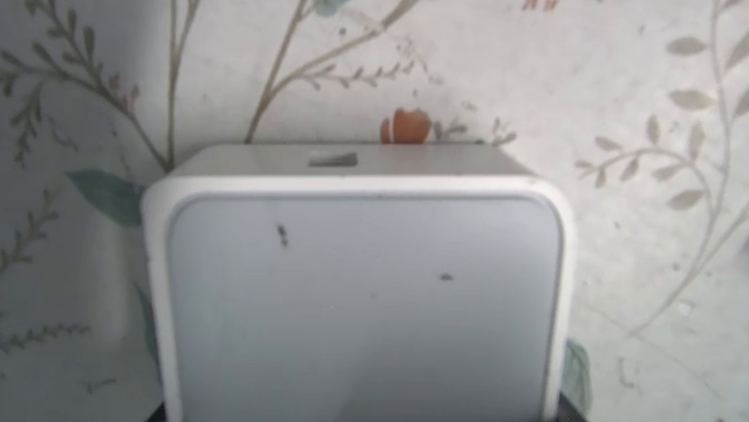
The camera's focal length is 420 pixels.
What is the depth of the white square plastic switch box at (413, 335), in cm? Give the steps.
Actual size ≈ 7.0 cm
Endpoints: (156, 339), (568, 334)
Apparent size = √((568 − 156)² + (339 − 334)²) = 412 px
Depth = focal length × actual size / apparent size = 420 × 7.0 / 412 = 7.1 cm
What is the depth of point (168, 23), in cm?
8.8
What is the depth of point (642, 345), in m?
0.095
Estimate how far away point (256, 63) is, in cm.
8.8
